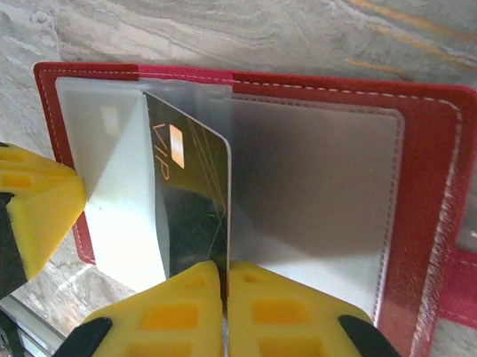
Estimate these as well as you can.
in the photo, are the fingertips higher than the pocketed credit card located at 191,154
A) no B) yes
A
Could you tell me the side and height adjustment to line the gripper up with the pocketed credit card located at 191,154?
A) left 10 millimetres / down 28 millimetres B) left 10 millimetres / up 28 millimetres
B
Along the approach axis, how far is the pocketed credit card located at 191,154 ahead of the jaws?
20 millimetres
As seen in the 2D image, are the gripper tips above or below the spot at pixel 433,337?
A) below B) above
B
